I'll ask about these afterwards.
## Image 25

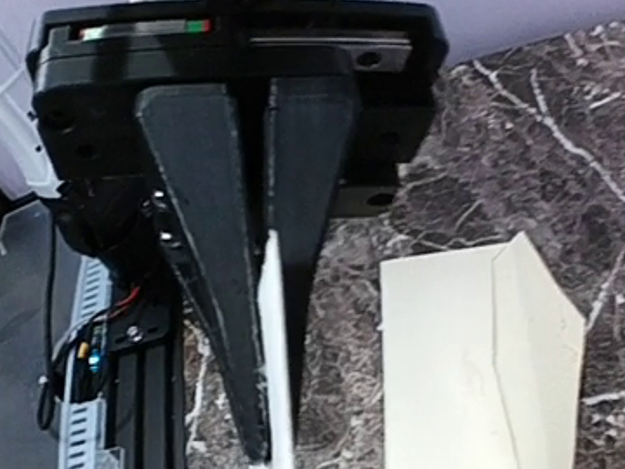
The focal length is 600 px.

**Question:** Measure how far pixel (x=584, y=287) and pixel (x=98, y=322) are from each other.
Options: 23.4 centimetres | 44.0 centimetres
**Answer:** 44.0 centimetres

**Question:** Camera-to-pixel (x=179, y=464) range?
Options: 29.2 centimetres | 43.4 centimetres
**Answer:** 43.4 centimetres

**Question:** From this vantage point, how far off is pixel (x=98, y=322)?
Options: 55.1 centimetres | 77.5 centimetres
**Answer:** 55.1 centimetres

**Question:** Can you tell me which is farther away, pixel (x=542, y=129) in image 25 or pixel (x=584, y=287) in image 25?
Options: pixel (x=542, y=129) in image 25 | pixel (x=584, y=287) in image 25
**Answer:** pixel (x=542, y=129) in image 25

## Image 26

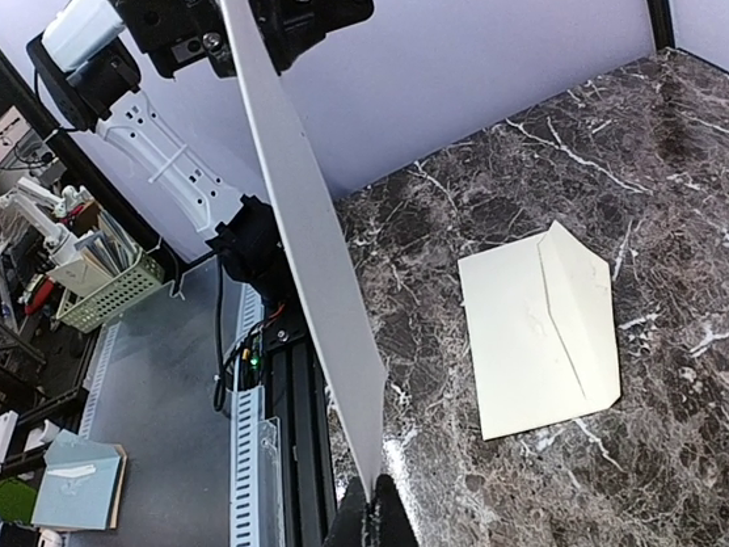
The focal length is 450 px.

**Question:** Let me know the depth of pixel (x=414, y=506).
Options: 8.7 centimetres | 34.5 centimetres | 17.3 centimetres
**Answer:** 34.5 centimetres

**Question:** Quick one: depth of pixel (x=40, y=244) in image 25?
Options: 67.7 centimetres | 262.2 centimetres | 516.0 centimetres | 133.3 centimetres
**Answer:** 67.7 centimetres

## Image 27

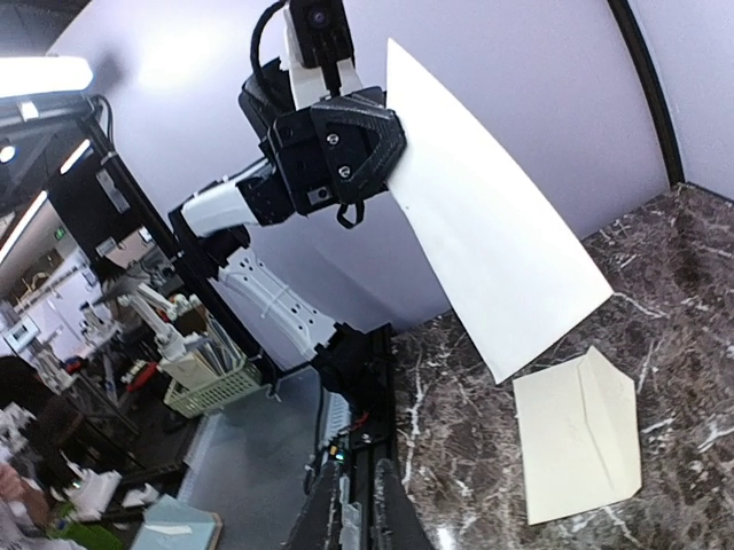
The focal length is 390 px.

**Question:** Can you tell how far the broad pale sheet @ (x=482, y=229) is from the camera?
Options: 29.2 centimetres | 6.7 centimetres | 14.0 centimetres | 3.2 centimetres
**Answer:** 14.0 centimetres

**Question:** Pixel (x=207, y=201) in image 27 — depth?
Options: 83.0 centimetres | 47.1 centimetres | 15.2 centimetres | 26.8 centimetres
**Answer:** 47.1 centimetres

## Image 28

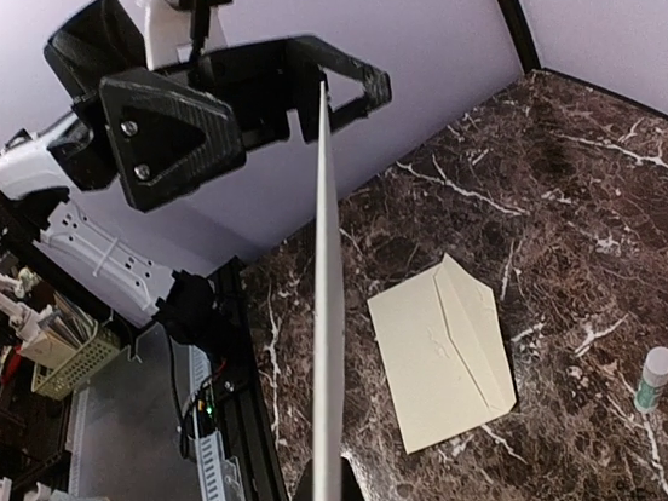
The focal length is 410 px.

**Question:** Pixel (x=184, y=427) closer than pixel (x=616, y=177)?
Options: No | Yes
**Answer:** No

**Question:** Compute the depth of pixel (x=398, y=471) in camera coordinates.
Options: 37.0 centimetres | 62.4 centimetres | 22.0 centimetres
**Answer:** 37.0 centimetres

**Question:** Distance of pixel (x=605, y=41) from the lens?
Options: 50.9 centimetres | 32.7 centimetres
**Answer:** 50.9 centimetres

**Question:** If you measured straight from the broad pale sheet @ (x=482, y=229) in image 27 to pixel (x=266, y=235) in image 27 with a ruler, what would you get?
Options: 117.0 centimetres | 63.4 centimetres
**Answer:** 63.4 centimetres

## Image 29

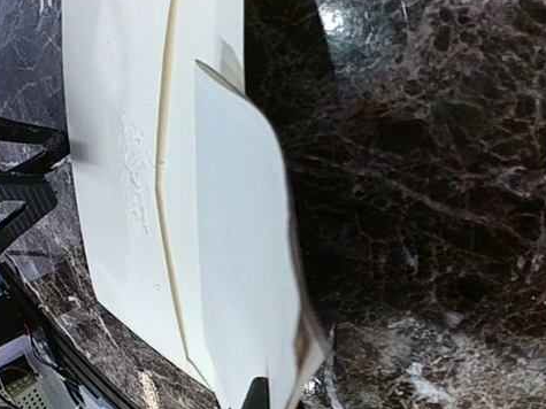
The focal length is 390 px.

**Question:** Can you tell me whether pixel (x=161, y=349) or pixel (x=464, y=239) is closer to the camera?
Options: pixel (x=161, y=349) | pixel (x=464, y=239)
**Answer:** pixel (x=464, y=239)

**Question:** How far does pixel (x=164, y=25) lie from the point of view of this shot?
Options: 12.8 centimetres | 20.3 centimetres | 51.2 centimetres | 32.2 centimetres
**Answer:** 12.8 centimetres

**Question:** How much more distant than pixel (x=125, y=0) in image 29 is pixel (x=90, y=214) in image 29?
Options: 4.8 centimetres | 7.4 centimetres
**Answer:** 7.4 centimetres

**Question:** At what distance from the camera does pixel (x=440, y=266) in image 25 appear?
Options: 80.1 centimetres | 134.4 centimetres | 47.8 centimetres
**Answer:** 47.8 centimetres

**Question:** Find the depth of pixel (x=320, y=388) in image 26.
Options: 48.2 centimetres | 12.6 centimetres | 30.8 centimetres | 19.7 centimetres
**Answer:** 48.2 centimetres

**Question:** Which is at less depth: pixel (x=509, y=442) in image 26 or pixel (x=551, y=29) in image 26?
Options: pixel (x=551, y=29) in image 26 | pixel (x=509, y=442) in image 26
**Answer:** pixel (x=509, y=442) in image 26

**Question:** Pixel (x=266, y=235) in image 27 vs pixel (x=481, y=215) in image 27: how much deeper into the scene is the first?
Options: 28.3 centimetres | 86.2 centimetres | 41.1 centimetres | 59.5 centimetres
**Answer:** 59.5 centimetres

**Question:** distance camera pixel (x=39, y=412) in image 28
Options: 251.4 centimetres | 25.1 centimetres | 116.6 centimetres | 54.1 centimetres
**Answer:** 251.4 centimetres

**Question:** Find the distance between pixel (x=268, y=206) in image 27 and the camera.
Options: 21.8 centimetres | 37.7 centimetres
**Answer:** 37.7 centimetres

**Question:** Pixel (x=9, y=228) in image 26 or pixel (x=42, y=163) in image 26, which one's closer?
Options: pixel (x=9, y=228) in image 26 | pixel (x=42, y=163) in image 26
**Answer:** pixel (x=42, y=163) in image 26

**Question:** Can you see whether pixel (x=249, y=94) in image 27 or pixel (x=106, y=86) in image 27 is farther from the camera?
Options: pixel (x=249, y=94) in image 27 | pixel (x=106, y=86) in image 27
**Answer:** pixel (x=106, y=86) in image 27

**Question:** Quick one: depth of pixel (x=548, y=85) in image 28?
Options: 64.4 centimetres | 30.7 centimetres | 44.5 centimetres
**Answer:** 64.4 centimetres

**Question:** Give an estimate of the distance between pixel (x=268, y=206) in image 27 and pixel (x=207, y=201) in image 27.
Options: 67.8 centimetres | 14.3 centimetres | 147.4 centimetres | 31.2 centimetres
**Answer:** 14.3 centimetres

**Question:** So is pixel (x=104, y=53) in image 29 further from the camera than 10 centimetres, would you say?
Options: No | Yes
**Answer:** Yes

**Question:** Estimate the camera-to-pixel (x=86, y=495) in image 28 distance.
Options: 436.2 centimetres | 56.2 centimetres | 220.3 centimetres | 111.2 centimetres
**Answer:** 56.2 centimetres

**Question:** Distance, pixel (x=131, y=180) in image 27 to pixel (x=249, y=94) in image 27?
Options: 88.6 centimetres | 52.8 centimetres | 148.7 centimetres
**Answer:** 52.8 centimetres

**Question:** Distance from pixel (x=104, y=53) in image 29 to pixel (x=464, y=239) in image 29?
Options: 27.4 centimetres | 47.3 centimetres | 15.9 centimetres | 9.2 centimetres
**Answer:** 15.9 centimetres

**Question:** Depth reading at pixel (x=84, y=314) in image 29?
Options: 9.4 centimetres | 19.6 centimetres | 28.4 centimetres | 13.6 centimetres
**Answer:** 28.4 centimetres

